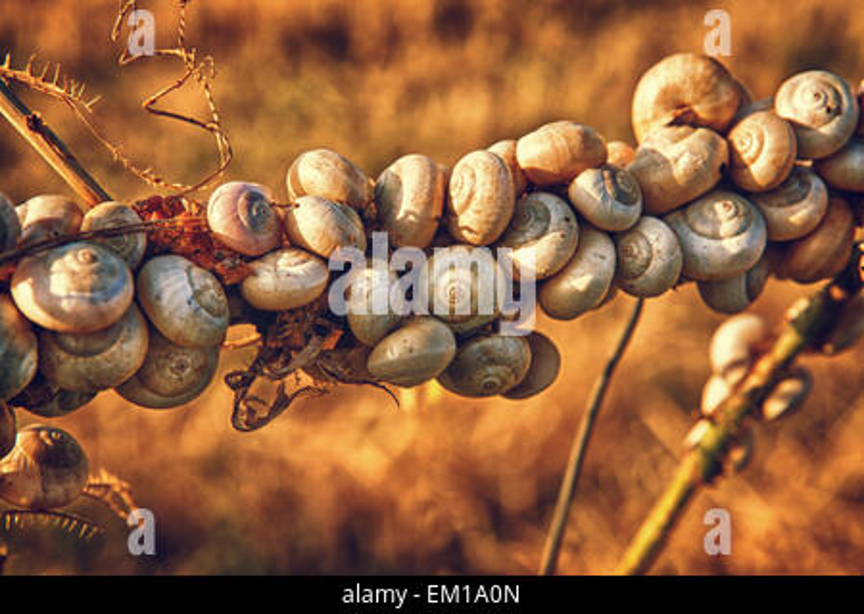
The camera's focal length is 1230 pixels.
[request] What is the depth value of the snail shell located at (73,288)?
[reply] Maybe 6 in.
